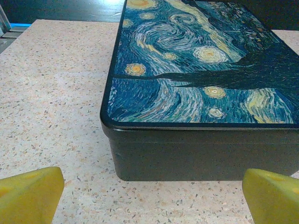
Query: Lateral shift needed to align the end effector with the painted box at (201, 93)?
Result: Maybe 3.5 centimetres right.
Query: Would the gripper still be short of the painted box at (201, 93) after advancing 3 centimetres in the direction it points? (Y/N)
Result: Y
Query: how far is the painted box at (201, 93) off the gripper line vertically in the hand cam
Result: I'd say 2.5 centimetres up.
